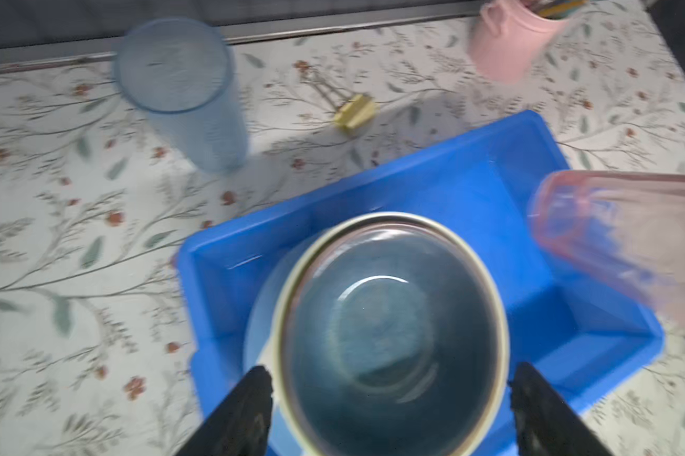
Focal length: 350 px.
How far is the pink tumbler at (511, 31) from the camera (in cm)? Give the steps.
Real size ≈ 10.5 cm
Edges: (478, 70), (530, 9)
Size in pixels = √((530 − 478)² + (70 − 9)²) = 80 px
Distance from the camera = focal length × real size / size in pixels = 350 × 10.5 / 80 = 45.9 cm
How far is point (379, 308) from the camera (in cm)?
28.2
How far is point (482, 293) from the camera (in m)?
0.246
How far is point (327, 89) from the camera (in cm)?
44.6
